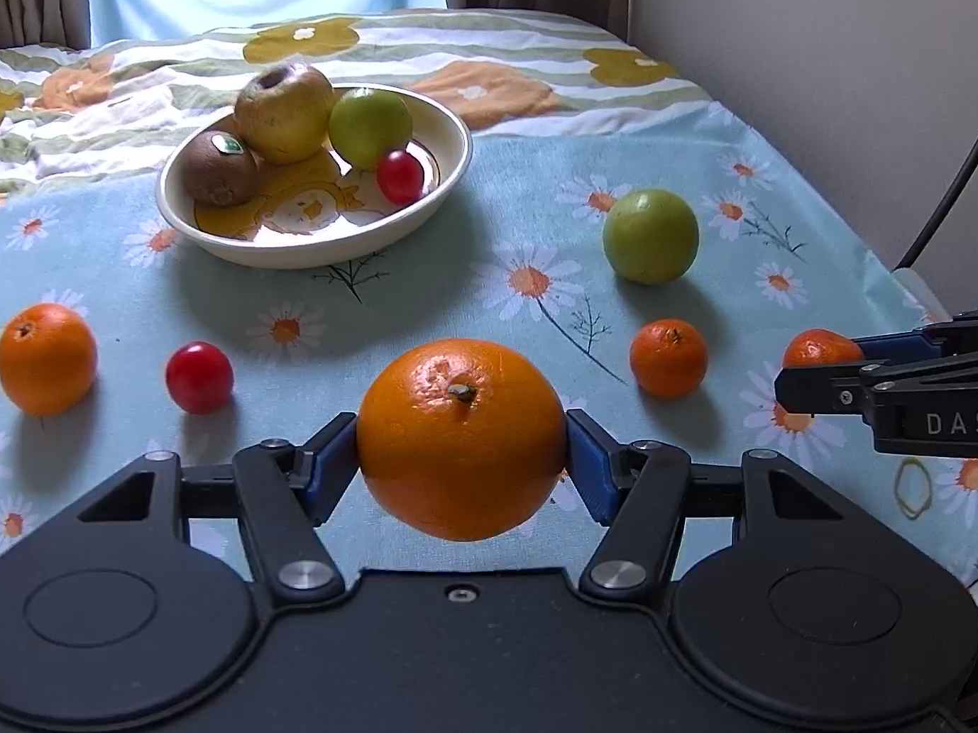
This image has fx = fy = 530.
A gripper closing on the large orange at <460, 426> needs an opening of about 2.1 inches.
Along the camera's viewing axis, the green fruit at <649, 228> is 10.0 inches out.
In the real scene, the large orange at <460, 426> and the bowl at <319, 212> are separated by 8.6 inches, point to point.
Between the bowl at <319, 212> and the large orange at <460, 426>, the one that lies farther from the camera is the bowl.
The daisy-print blue cloth at <507, 263> lies at roughly 11.3 inches from the camera.
